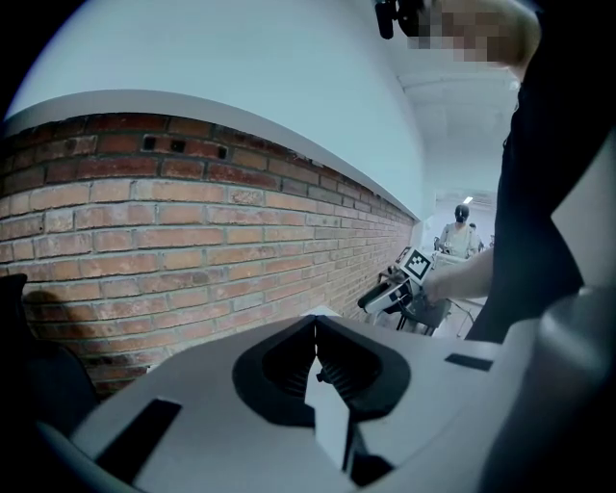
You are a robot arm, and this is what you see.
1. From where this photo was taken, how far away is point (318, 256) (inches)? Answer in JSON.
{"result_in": 26.8}
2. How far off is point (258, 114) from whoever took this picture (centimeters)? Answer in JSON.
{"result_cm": 24.1}
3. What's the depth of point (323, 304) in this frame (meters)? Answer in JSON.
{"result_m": 0.793}
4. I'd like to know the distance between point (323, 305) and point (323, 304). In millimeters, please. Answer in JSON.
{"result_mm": 6}
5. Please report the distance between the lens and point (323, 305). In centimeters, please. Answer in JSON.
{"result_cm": 79.4}
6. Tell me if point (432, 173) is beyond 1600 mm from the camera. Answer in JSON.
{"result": true}
